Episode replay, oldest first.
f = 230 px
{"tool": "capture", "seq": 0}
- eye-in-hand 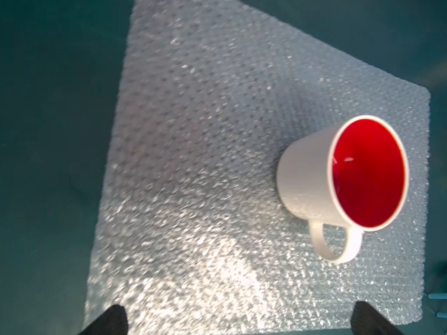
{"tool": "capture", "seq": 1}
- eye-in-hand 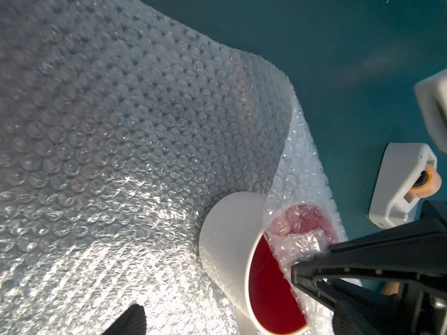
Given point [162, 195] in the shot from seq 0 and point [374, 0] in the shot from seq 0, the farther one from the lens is point [374, 0] in the shot from seq 0.
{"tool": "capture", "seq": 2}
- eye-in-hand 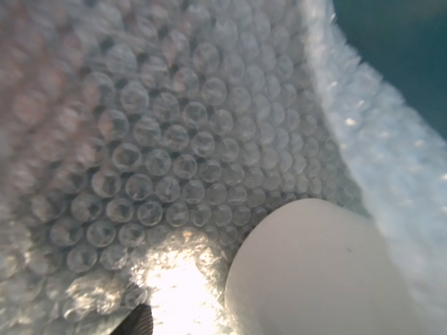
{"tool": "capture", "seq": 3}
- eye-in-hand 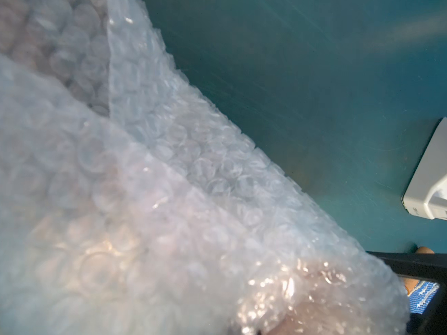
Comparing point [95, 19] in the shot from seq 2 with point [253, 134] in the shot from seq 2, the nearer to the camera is point [95, 19] in the shot from seq 2.
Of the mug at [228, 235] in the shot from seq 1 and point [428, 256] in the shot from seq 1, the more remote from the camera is the mug at [228, 235] in the shot from seq 1.
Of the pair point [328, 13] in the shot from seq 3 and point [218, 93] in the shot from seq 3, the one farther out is point [328, 13] in the shot from seq 3.
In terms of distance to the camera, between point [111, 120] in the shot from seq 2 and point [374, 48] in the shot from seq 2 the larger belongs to point [374, 48] in the shot from seq 2.
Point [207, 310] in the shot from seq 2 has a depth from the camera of 11.6 cm.
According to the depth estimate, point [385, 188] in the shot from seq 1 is 29.9 cm from the camera.
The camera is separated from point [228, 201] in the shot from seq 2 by 10.5 cm.
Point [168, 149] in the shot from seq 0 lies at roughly 20.2 cm from the camera.
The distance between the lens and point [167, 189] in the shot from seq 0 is 20.1 cm.
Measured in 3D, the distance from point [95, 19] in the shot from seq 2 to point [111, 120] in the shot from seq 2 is 2.8 cm.
